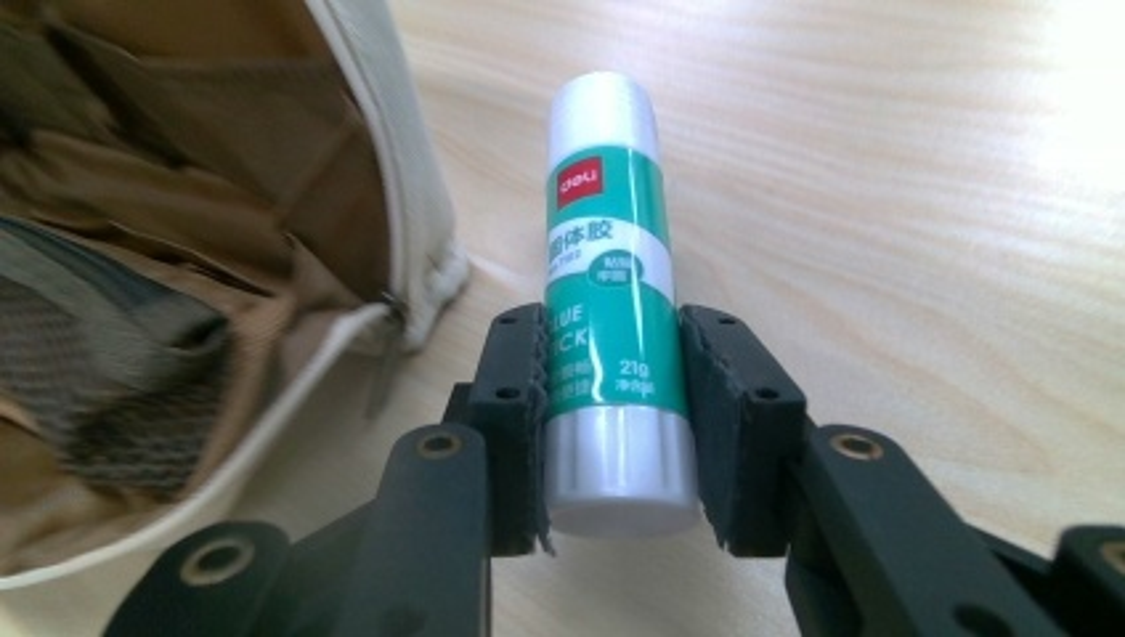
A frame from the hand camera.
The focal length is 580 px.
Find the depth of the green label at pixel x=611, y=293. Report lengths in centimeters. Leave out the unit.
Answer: 9.8
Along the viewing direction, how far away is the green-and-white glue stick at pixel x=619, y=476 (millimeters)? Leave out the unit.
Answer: 82
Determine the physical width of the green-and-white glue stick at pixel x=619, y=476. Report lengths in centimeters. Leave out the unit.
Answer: 2.2
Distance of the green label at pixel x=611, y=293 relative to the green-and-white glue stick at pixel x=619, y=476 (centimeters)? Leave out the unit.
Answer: 3.1
